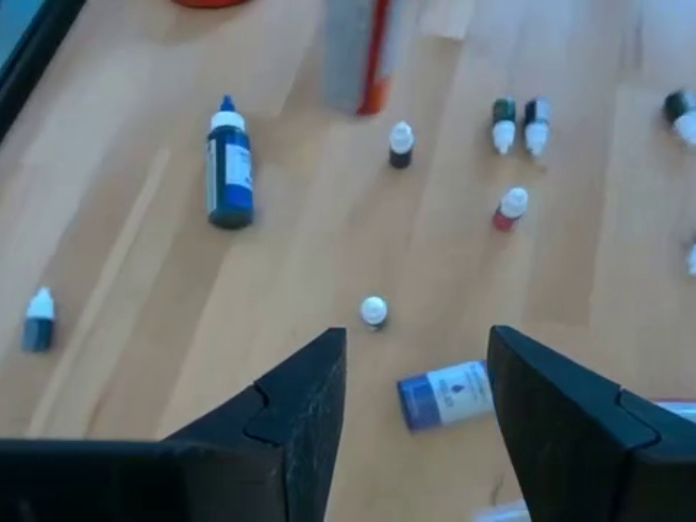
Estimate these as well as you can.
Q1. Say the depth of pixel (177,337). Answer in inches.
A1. ~14.2 in

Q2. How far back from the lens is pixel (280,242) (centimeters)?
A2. ~38.0 cm

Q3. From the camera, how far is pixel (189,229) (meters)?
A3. ~0.389 m

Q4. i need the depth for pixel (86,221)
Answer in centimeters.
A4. ~39.8 cm

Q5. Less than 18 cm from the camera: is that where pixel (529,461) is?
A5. Yes

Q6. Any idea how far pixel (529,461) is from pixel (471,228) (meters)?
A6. ~0.305 m

